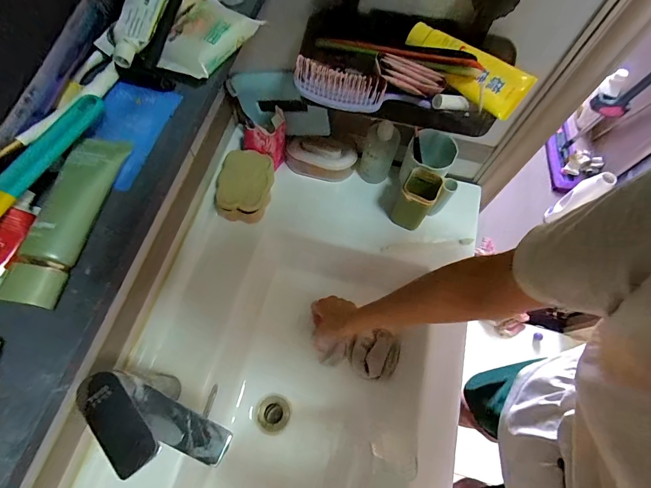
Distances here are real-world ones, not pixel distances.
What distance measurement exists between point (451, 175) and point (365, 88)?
0.341m

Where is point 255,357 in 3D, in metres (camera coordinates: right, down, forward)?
(-0.139, 0.223, 0.692)

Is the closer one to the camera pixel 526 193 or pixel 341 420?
pixel 341 420

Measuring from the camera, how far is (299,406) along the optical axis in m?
0.679

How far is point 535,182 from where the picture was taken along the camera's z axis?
1477 millimetres

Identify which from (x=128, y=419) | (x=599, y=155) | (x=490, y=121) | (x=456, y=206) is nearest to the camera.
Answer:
(x=128, y=419)

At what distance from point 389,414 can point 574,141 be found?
1.372 meters

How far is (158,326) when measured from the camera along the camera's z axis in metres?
0.634

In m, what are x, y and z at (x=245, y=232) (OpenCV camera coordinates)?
(-0.150, -0.022, 0.662)

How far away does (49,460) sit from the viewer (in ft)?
1.593

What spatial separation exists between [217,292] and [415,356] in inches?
16.49

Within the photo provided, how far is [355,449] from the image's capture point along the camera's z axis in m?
0.661

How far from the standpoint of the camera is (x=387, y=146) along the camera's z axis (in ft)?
1.933

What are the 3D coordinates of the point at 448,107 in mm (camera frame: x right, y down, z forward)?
(151, -167, 430)

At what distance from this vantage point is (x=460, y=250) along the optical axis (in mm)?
616

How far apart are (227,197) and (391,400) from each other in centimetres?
50.3

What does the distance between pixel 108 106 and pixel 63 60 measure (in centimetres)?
4.7

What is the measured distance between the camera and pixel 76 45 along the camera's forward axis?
0.971 ft

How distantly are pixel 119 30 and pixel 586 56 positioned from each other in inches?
20.07

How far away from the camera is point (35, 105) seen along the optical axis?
0.273 m

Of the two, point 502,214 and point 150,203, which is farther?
point 502,214

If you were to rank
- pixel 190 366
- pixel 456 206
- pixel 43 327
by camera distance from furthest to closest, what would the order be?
pixel 456 206
pixel 190 366
pixel 43 327

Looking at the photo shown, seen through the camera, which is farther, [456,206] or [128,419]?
[456,206]
